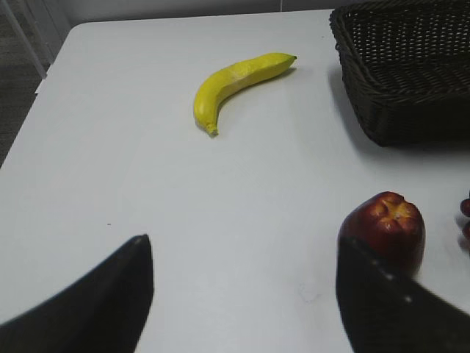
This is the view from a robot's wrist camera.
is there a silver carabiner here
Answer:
No
